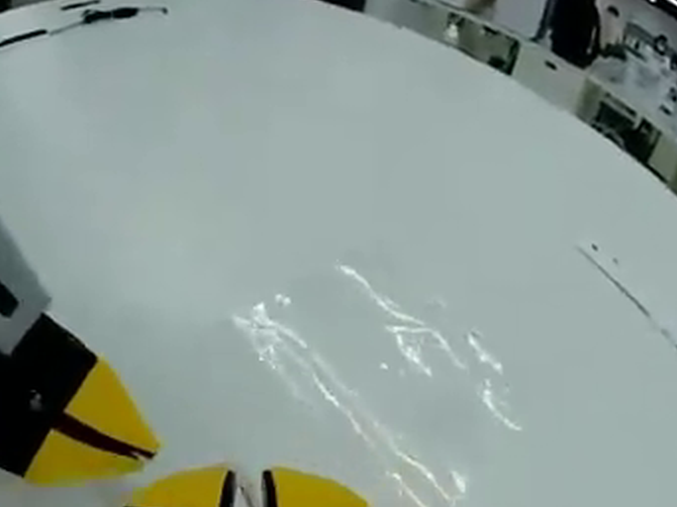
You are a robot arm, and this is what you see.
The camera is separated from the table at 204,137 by 16.3in.
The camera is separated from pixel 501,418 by 9.5in.
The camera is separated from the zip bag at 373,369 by 9.8in.
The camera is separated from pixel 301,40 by 30.8in.
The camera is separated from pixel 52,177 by 12.6in.
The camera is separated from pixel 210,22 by 32.6in.
